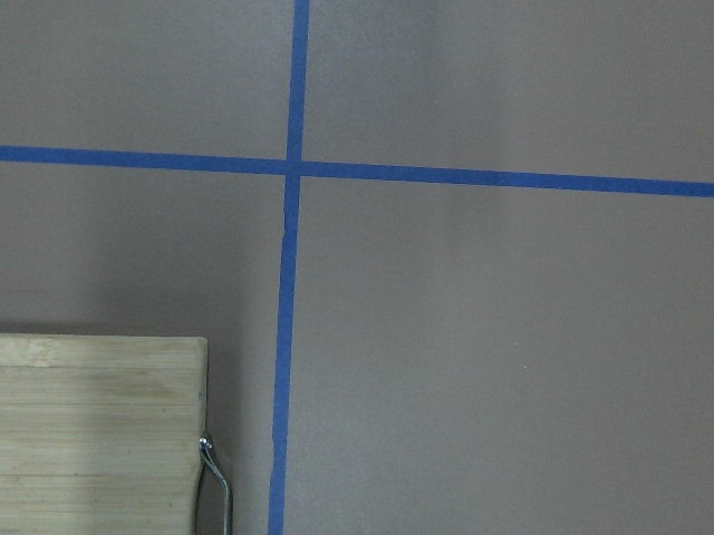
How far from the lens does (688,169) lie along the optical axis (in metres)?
0.366

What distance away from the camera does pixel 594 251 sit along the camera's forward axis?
361 millimetres

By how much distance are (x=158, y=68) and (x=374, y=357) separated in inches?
9.55

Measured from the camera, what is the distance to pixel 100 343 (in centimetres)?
32.4

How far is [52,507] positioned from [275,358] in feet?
0.537

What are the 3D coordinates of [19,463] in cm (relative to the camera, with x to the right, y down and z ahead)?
(-21.2, 12.3, 32.0)

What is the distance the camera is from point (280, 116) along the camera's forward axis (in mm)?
350

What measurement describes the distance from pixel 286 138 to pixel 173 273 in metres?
0.118

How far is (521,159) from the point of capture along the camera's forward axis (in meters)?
0.359

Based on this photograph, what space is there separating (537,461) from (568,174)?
202 millimetres

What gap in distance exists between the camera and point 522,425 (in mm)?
357

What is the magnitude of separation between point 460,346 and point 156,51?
0.286m

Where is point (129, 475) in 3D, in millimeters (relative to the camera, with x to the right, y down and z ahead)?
(-144, 132, 324)

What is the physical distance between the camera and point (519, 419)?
35.7 centimetres

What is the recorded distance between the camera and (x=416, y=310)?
13.94 inches

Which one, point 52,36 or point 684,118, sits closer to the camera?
point 52,36

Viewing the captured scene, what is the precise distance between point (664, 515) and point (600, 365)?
0.117m

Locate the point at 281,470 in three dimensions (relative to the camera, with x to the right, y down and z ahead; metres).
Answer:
(-0.052, 0.138, 0.347)

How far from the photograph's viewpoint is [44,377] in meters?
0.321
